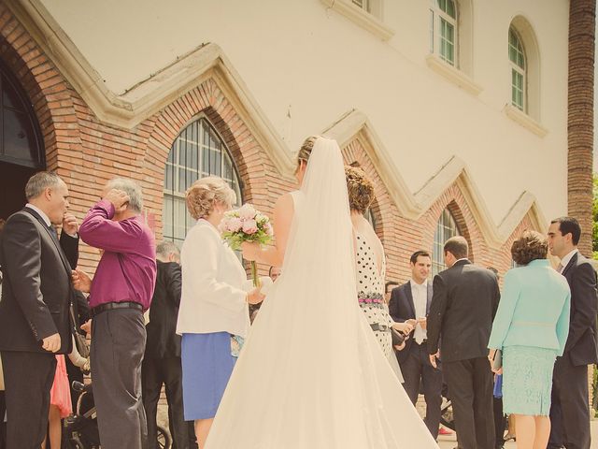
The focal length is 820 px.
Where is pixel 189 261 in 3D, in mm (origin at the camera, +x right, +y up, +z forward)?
(-821, -276, 6141)

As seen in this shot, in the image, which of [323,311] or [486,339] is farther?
[486,339]

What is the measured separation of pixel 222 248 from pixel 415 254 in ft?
15.0

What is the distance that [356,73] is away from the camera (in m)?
14.2

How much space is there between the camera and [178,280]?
7.68 metres

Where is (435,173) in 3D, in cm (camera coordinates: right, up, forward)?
(271, 101, 1628)

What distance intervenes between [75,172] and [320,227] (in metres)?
5.18

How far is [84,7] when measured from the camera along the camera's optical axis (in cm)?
970

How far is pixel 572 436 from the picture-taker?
7520 millimetres

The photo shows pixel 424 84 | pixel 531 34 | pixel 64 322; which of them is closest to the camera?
pixel 64 322

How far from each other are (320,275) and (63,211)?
2303mm

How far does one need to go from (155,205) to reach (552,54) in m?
14.0

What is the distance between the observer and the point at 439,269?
55.0 feet

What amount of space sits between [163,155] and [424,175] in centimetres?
689

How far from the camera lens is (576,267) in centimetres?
788

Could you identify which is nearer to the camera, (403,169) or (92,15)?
(92,15)

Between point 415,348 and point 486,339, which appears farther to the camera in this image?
point 415,348

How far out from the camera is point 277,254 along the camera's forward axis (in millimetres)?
5082

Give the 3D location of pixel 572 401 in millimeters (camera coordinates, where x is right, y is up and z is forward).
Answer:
(2530, -1639, 7602)

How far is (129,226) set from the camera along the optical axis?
5.95 metres

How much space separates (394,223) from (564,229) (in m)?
6.83

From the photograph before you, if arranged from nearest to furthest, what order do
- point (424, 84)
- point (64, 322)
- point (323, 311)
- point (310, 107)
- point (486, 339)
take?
point (323, 311) < point (64, 322) < point (486, 339) < point (310, 107) < point (424, 84)

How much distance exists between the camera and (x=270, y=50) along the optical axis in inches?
490
